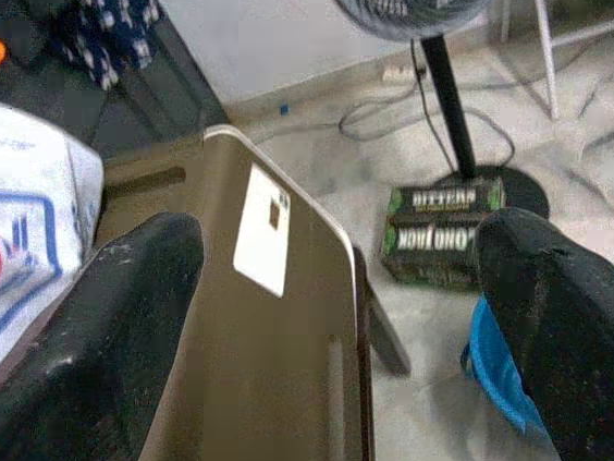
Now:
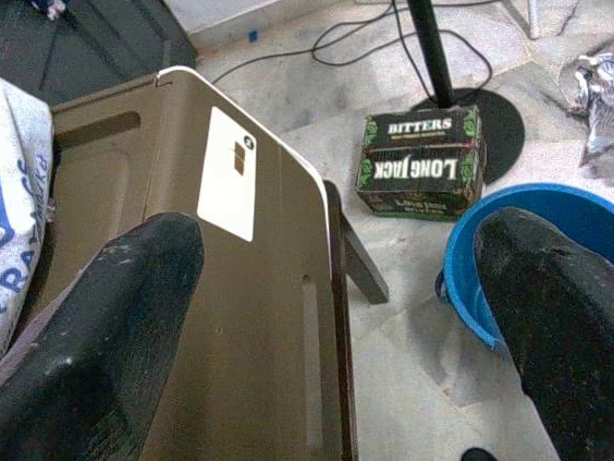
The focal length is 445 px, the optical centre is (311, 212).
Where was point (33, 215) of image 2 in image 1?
[78, 257]
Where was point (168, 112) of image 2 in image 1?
[212, 169]
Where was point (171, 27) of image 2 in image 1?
[208, 99]
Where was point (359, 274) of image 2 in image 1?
[382, 344]
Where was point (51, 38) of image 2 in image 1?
[102, 105]
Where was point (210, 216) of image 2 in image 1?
[245, 268]
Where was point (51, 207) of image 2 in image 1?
[94, 253]
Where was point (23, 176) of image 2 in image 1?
[75, 220]
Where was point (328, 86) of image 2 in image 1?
[354, 158]
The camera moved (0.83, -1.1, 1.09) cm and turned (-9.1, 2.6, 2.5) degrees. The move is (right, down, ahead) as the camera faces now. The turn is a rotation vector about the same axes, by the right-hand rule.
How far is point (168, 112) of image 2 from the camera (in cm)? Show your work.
In image 1: (212, 169)
Lens distortion: small
Without the rotation = (212, 169) rotated by (9.1, -2.6, -2.5) degrees = (184, 100)
Shift in x = 184 - 168 = 16 px
Pixels from centre = 184 - 311 = -127 px
Depth = (focal length * move right - pixels from centre * move ahead) / shift = (445 * 0.83 - (-127) * 1.09) / 16 = (369.35 - (-138.43)) / 16 = 507.78 / 16 = 31.7 cm
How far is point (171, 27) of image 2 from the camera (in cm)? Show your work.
In image 1: (208, 99)
Lens distortion: small
Without the rotation = (208, 99) rotated by (9.1, -2.6, -2.5) degrees = (173, 23)
Shift in y = 23 - 27 = -4 px, too small to triangulate
Estimated depth ~ 129.2 cm
